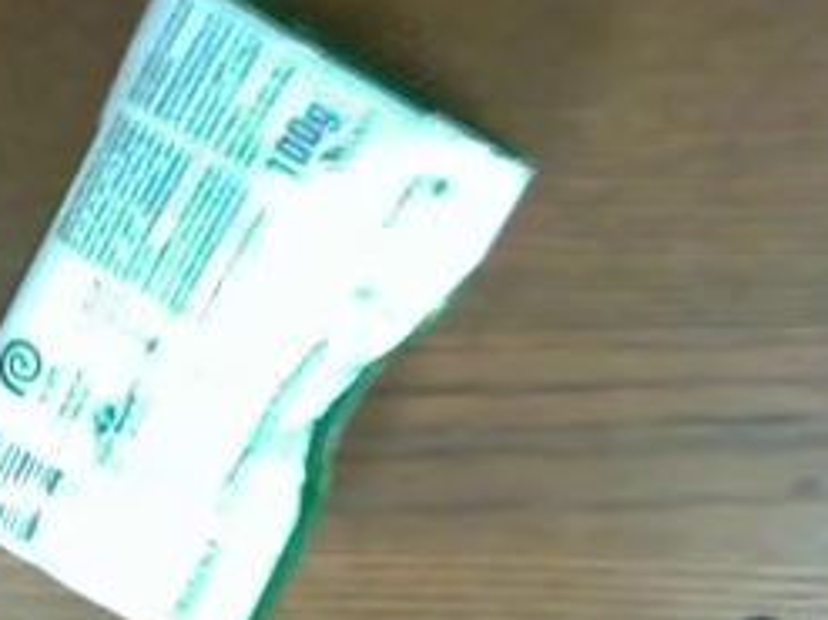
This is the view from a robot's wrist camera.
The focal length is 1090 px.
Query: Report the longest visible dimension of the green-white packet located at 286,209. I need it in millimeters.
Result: 84 millimeters
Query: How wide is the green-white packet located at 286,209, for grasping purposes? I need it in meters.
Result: 0.048 meters
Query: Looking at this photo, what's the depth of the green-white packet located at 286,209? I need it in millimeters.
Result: 143 millimeters
